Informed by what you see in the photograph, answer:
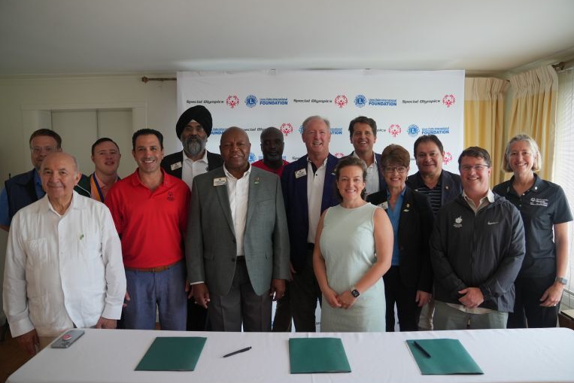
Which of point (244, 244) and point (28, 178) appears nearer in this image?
point (244, 244)

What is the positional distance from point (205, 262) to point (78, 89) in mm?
3345

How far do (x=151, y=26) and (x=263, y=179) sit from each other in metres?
1.64

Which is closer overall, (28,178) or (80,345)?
(80,345)

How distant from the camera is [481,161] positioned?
6.53 feet

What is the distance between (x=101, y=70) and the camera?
399 centimetres

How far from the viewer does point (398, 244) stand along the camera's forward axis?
86.0 inches

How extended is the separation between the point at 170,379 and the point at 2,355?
3.33 meters

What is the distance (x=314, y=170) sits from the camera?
2505 millimetres

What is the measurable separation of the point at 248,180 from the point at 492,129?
360 centimetres

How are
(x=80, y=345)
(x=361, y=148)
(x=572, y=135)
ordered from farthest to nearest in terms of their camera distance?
(x=572, y=135)
(x=361, y=148)
(x=80, y=345)

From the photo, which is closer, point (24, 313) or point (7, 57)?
point (24, 313)

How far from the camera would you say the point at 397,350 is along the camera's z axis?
1384mm

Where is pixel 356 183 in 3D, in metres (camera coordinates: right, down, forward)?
(0.40, -0.04, 1.95)

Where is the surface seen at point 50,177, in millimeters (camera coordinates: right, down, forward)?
(-1260, -72, 1807)

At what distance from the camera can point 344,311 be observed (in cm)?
189

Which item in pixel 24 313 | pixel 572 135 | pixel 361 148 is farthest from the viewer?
pixel 572 135

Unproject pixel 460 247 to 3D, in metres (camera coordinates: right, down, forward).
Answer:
(1.00, 0.32, 1.95)

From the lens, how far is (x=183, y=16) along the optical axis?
257 cm

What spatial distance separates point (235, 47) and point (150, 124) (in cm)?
168

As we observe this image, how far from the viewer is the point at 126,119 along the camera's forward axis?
4.45 m

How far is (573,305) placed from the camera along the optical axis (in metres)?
3.41

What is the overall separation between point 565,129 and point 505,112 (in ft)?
2.98
